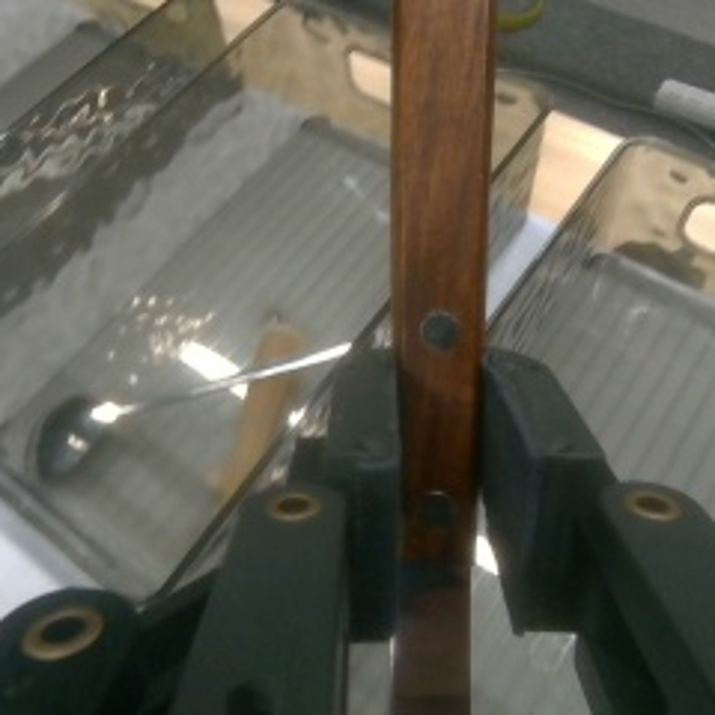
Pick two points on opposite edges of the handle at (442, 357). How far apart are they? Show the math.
Physical size ~ 1.1 cm
Edge pixels: (397, 356), (480, 358)
Size in the image = sqrt((480 - 397)**2 + (358 - 356)**2) = 83 px
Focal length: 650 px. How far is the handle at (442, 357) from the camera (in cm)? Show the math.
Depth = focal length * physical size / size in the image = 650 * 1.1 / 83 = 8.6 cm
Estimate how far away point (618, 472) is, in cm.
27.9
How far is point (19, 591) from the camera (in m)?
0.272
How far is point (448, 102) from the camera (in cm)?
8.4
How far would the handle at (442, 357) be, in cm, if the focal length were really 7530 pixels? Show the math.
Depth = focal length * physical size / size in the image = 7530 * 1.1 / 83 = 99.8 cm
